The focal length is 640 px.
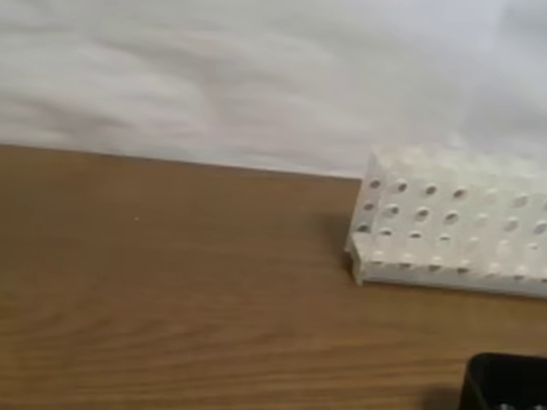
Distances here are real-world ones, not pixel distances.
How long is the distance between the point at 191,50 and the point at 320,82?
12.4 centimetres

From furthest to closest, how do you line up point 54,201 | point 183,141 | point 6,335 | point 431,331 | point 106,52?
point 183,141 → point 106,52 → point 54,201 → point 431,331 → point 6,335

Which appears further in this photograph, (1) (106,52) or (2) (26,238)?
(1) (106,52)

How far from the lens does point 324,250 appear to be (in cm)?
51.9

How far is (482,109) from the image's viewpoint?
651mm

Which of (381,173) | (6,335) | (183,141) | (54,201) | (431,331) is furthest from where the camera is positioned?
(183,141)

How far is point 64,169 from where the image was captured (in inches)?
22.35

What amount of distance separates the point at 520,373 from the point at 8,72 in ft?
1.585

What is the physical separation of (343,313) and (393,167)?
109 millimetres

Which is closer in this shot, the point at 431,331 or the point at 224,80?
the point at 431,331

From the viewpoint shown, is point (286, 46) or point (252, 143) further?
point (252, 143)

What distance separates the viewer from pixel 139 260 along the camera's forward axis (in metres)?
0.458

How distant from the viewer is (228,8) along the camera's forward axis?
0.575 meters

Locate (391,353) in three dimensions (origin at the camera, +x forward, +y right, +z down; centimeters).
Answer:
(41.6, 7.4, 9.5)

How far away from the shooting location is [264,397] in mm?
356

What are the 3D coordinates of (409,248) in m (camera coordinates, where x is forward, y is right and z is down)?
(0.486, 0.098, 0.033)

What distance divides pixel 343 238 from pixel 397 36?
197mm

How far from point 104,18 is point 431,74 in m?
0.304

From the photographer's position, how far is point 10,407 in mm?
312

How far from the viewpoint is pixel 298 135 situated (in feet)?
2.097

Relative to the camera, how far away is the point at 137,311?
40.4 cm

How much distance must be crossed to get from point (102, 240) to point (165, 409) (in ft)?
0.586

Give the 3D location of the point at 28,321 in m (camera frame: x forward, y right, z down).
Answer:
(0.375, -0.150, 0.072)
